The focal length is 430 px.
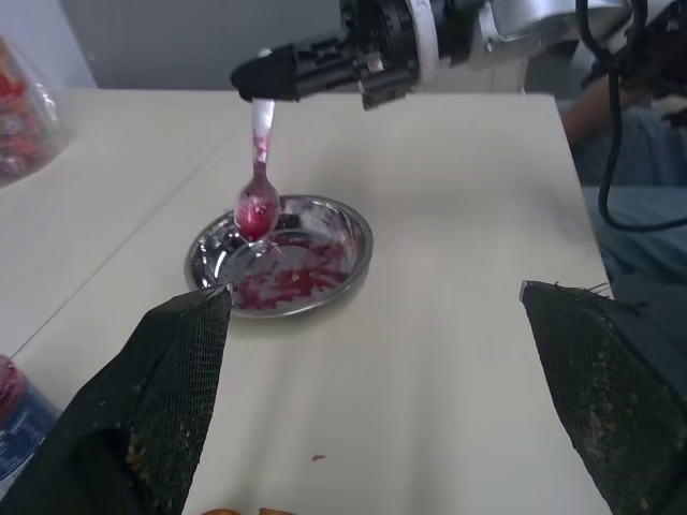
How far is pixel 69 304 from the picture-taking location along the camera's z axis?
1.063 ft

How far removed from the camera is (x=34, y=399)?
0.676 feet

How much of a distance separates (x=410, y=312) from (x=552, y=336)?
20.0cm

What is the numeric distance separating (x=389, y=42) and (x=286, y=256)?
168mm

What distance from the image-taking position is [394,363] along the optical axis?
0.259 m

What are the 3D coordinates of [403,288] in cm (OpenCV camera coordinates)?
(4.2, 2.0, 30.4)

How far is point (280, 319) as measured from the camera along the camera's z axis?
0.291 m

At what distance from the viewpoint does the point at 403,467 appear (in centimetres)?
21.3

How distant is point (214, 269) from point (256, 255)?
3.6cm

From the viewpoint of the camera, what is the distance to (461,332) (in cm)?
27.2

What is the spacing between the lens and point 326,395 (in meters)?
0.246

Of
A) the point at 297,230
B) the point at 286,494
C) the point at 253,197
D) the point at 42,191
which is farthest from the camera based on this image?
the point at 42,191

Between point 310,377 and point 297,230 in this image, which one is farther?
point 297,230

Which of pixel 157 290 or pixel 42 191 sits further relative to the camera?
pixel 42 191

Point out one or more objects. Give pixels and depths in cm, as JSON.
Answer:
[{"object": "spoon", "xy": [258, 199], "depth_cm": 29.6}]

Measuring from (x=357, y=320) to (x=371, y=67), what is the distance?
6.27 inches

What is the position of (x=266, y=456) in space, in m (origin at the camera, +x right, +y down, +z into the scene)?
(-0.040, 0.103, 0.222)

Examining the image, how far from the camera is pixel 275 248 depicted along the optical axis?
1.123ft
